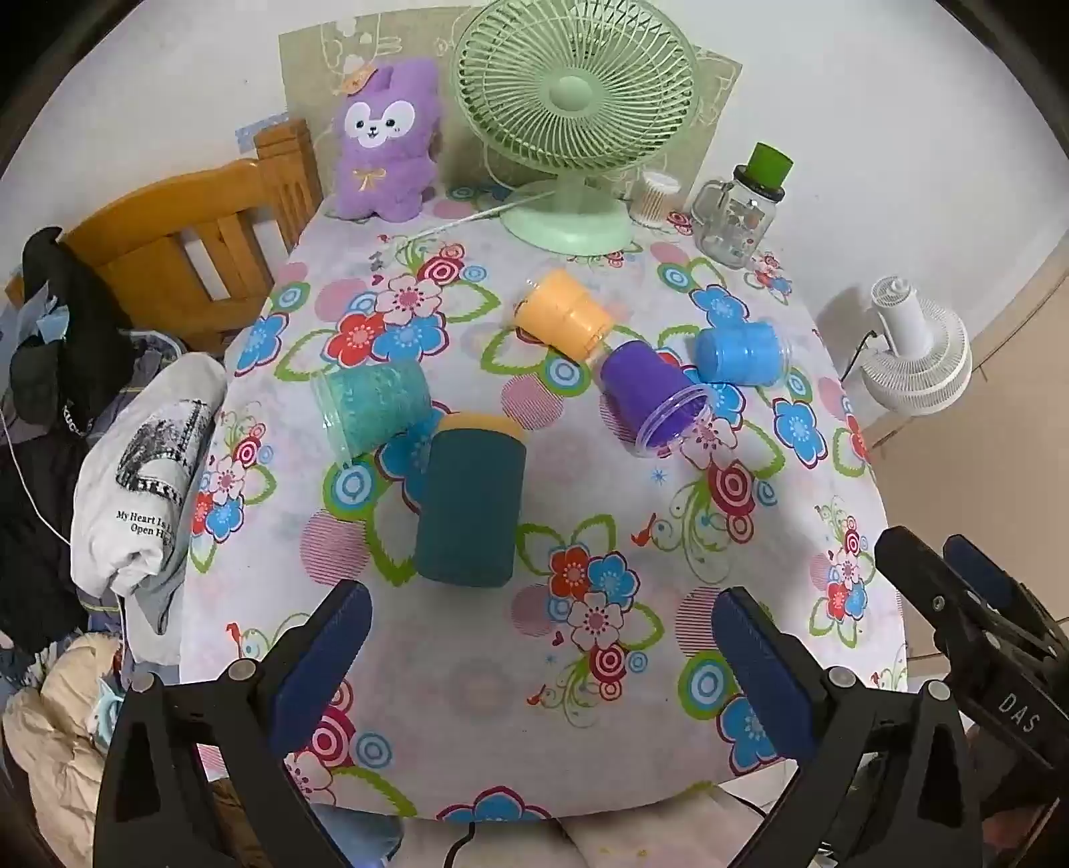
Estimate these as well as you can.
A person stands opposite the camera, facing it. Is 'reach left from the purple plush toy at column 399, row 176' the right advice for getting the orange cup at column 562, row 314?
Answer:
Yes
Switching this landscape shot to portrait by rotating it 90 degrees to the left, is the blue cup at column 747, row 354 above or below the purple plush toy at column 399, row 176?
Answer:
Above
